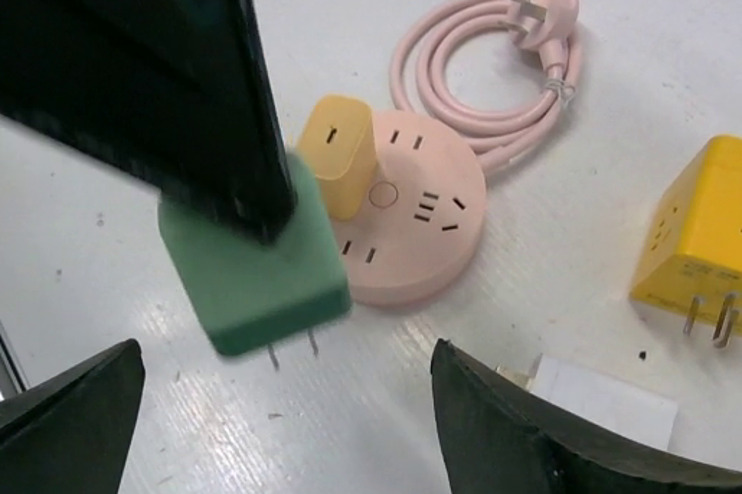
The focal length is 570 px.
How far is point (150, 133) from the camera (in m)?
0.111
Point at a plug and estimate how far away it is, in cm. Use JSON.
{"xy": [541, 19], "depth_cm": 29.7}
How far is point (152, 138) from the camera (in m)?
0.112
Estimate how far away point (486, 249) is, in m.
0.294
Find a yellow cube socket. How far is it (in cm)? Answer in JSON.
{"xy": [693, 274], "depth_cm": 22.7}
